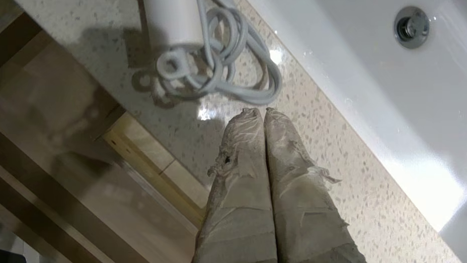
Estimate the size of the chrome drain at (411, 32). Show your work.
Real size ≈ 6.2 cm
Edges: (411, 6), (411, 49)
Apparent size = 49 - 6 = 43 px
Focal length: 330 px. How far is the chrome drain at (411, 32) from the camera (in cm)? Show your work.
Distance from the camera = focal length * real size / apparent size = 330 * 6.2 / 43 = 47.6 cm
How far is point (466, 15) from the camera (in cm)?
47.9
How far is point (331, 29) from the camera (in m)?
0.455
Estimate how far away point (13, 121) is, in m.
0.730
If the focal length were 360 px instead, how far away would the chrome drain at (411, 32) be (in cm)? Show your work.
Distance from the camera = focal length * real size / apparent size = 360 * 6.2 / 43 = 51.9 cm
